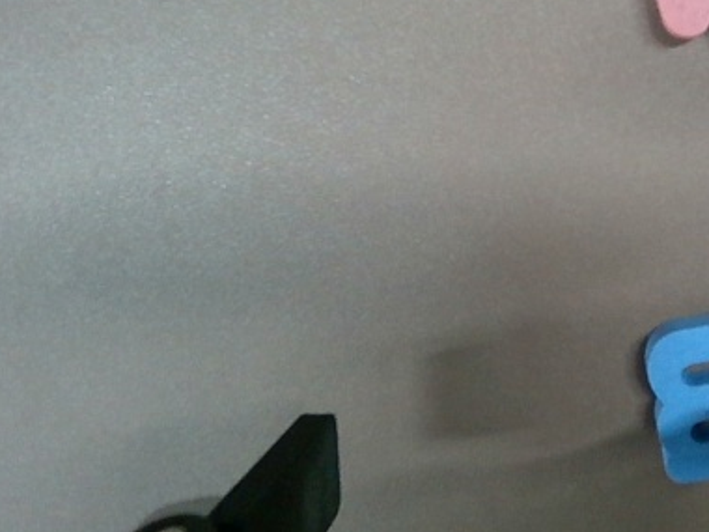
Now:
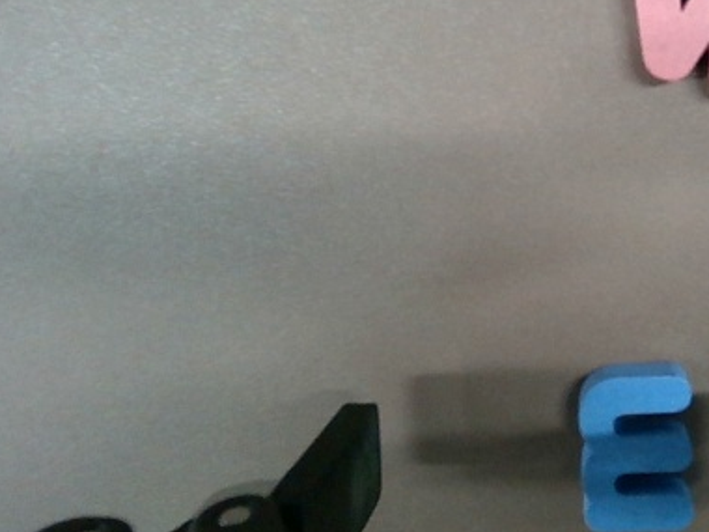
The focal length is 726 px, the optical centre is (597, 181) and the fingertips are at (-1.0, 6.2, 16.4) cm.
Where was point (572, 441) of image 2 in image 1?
[645, 397]
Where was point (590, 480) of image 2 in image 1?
[666, 433]
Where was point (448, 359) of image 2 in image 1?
[512, 335]
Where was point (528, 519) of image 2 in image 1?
[611, 480]
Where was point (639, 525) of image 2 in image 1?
out of view
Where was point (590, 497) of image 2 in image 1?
[668, 449]
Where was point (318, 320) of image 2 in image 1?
[386, 314]
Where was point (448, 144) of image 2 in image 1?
[488, 130]
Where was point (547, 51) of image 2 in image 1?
[569, 27]
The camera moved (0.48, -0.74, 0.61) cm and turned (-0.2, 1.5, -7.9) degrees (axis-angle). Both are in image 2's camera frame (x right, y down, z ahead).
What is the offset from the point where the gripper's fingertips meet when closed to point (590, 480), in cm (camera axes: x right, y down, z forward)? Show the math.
Match in image 1: (666, 433)
Lens distortion: small
With the camera's turn undone = (666, 433) rotated by (0.2, -1.5, 7.9) degrees = (612, 436)
Parallax in y = 436 - 480 = -44 px
Pixels from centre = 436 - 181 = 255 px
Depth = (focal length × move down - pixels from centre × move ahead) / parallax = (726 × (-0.74) - 255 × 0.61) / (-44) = (-537.24 - 155.55) / (-44) = -692.79 / (-44) = 15.7 cm
Right of the camera = (x - centre x) × depth / focal length = (590 - 597) × 15.7 / 726 = -0.2 cm
Down from the camera = (y - centre y) × depth / focal length = (480 - 181) × 15.7 / 726 = 6.5 cm
Offset = (right, down, depth) - fingertips = (-0.2, 6.5, 15.7) - (-1.0, 6.2, 16.4) = (0.8, 0.3, -0.7) cm
Between the fingers? yes
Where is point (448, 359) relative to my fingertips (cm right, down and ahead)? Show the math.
Match in image 1: (512, 335)
Lens distortion: small
With the camera's turn undone = (512, 335) rotated by (0.2, -1.5, 7.9) degrees = (473, 318)
Parallax in y = 318 - 359 = -41 px
Pixels from centre = 318 - 181 = 137 px
Depth = (focal length × move down - pixels from centre × move ahead) / parallax = (726 × (-0.74) - 137 × 0.61) / (-41) = (-537.24 - 83.57) / (-41) = -620.81 / (-41) = 15.1 cm
Right of the camera = (x - centre x) × depth / focal length = (448 - 597) × 15.1 / 726 = -3.1 cm
Down from the camera = (y - centre y) × depth / focal length = (359 - 181) × 15.1 / 726 = 3.7 cm
Offset = (right, down, depth) - fingertips = (-3.1, 3.7, 15.1) - (-1.0, 6.2, 16.4) = (-2.1, -2.5, -1.3) cm
Between the fingers? no
